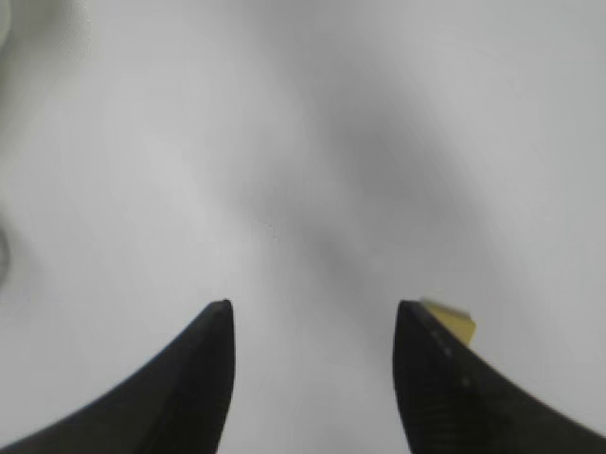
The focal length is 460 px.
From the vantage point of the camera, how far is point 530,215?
271 millimetres

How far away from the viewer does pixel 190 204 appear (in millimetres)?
266

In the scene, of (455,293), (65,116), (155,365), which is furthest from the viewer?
(455,293)

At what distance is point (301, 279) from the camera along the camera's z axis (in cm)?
27.4

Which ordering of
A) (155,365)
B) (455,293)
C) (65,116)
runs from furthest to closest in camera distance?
1. (455,293)
2. (65,116)
3. (155,365)

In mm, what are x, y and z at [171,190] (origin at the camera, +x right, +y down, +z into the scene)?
(-74, -11, 264)

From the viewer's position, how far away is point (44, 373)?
0.278m

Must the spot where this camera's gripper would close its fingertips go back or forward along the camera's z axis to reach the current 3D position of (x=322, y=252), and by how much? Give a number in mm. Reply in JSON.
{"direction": "forward", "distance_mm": 151}

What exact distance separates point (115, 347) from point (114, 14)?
0.188m

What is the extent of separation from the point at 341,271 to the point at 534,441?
0.211m

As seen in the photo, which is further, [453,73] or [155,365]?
[453,73]

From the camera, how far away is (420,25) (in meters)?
0.254

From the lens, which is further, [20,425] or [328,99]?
[20,425]

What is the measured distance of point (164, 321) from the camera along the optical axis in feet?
0.903

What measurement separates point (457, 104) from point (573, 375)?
18.0 centimetres

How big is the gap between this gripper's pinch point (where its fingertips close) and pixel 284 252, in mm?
151

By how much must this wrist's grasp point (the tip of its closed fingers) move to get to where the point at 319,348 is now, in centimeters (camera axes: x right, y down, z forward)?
(0.8, 5.2, 16.0)

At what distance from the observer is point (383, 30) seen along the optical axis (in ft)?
0.835

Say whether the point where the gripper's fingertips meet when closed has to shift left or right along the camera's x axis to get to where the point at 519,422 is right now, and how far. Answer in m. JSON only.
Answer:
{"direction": "right", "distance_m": 0.029}

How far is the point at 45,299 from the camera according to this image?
0.271 m

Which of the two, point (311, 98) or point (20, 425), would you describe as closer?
point (311, 98)

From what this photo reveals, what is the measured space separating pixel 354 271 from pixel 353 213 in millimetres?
35

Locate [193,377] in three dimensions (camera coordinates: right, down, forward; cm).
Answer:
(-2.0, 3.0, 8.4)

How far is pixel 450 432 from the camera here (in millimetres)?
79

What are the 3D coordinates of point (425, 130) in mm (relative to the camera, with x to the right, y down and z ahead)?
(69, -45, 263)

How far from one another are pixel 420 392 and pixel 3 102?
0.263 meters

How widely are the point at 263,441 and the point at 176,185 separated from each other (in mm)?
165
